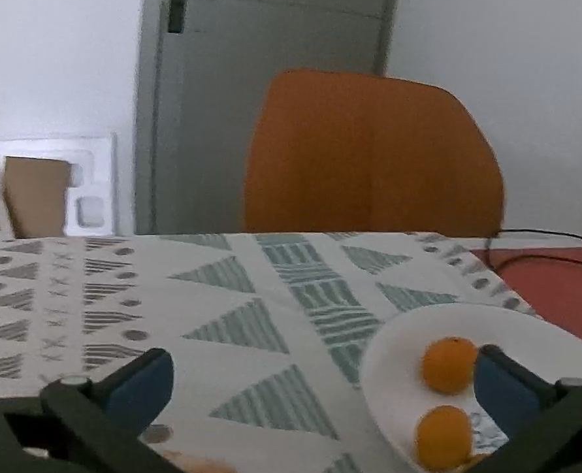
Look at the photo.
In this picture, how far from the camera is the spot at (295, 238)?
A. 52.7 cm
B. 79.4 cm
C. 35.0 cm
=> A
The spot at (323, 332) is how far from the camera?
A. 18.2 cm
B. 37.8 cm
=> B
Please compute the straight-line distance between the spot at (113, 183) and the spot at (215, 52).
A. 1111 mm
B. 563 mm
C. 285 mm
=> B
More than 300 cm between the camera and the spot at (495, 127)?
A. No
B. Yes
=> A
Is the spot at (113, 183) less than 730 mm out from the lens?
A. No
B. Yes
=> A
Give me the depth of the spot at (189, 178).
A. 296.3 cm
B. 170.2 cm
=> B
